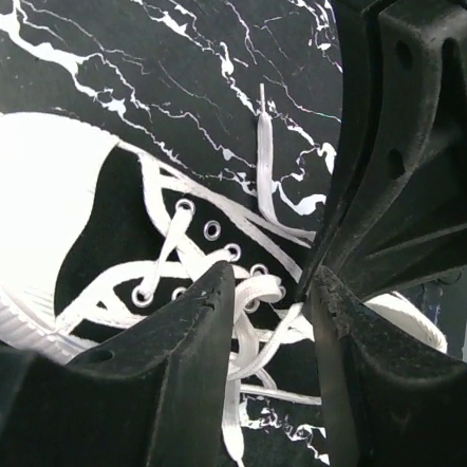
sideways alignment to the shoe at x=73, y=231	3 inches left
